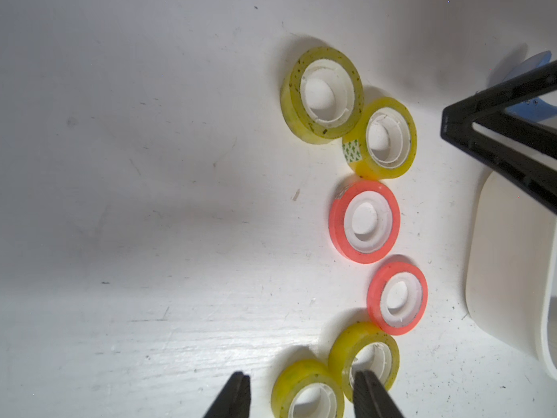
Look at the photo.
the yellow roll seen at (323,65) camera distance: 15.8 centimetres
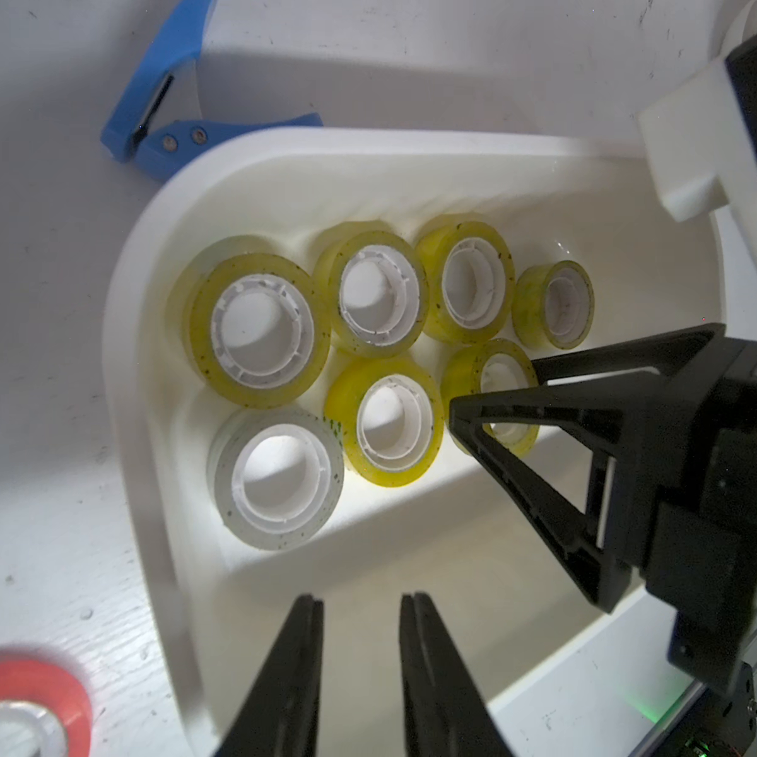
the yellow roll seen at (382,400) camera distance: 17.6 centimetres
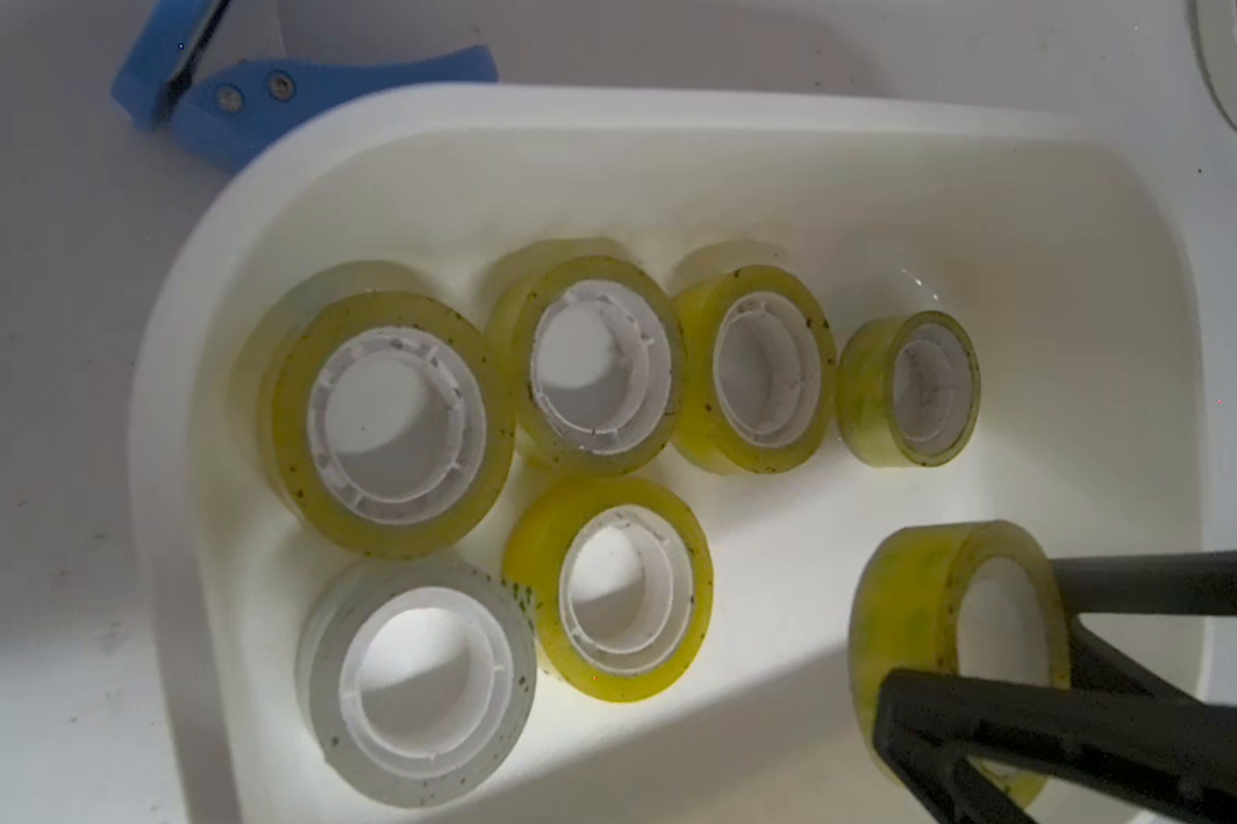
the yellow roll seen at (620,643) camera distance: 18.0 centimetres
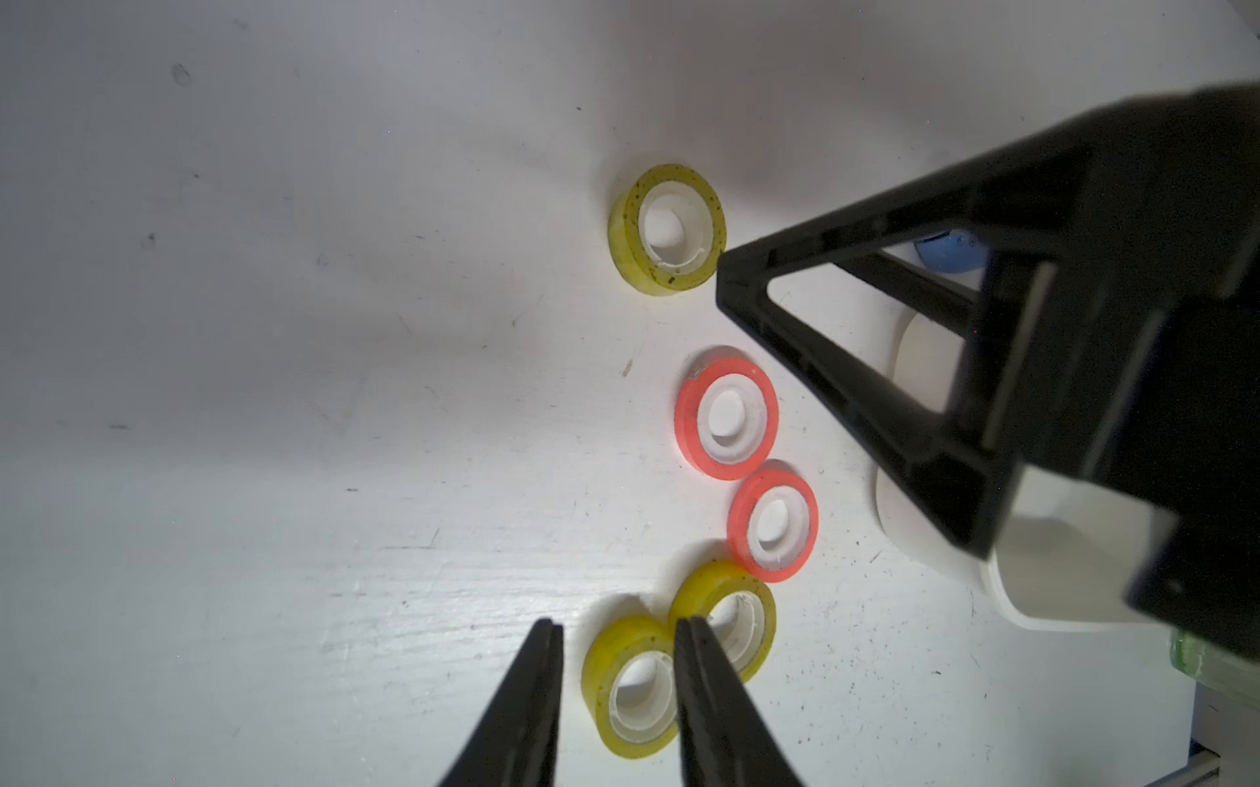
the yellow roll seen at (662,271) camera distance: 17.8 centimetres
